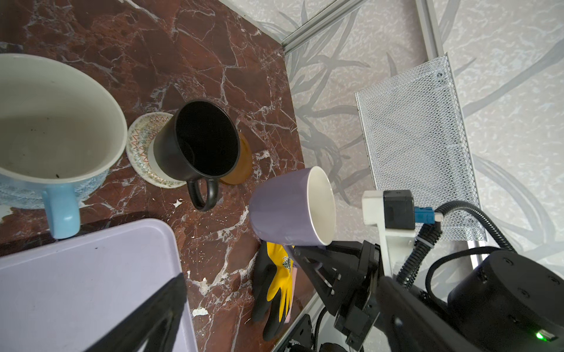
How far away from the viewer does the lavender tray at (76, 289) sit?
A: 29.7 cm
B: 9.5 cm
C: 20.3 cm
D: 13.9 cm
C
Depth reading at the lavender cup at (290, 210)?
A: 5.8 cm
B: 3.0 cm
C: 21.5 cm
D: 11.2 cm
C
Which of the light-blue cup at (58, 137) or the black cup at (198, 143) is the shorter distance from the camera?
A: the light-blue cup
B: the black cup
A
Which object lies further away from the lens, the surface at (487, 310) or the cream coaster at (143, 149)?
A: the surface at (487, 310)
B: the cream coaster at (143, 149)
B
